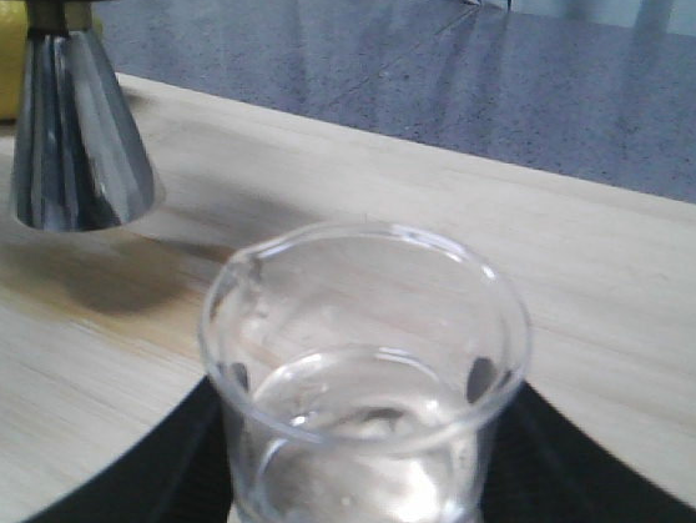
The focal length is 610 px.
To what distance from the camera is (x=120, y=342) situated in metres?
0.174

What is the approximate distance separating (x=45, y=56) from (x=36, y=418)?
8.9 centimetres

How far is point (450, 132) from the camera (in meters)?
0.330

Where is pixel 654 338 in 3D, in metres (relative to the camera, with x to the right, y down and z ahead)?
(0.087, 0.022, 0.173)

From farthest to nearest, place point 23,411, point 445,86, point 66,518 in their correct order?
1. point 445,86
2. point 23,411
3. point 66,518

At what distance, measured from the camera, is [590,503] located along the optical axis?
0.071 m

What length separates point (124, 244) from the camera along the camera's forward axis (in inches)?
8.38

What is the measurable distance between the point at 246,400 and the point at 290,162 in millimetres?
164

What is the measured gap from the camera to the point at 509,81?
394mm

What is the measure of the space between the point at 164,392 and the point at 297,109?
231 mm

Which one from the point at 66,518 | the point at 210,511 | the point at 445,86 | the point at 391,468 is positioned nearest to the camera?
the point at 66,518

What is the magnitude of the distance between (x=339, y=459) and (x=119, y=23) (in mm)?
464

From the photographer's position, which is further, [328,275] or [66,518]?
[328,275]

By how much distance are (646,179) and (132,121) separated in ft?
0.763

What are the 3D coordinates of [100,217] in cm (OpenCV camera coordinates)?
(-6.8, -1.2, 16.9)

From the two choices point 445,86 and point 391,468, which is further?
point 445,86

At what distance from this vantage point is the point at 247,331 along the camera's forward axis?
0.173 m

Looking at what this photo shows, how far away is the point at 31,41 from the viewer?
0.153 metres

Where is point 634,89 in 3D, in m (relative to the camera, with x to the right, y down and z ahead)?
(0.182, -0.110, 0.384)

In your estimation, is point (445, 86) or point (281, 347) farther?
point (445, 86)

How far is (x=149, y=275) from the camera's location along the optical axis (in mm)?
198

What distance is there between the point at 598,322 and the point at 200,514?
131 millimetres

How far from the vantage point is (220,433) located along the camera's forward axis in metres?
0.096
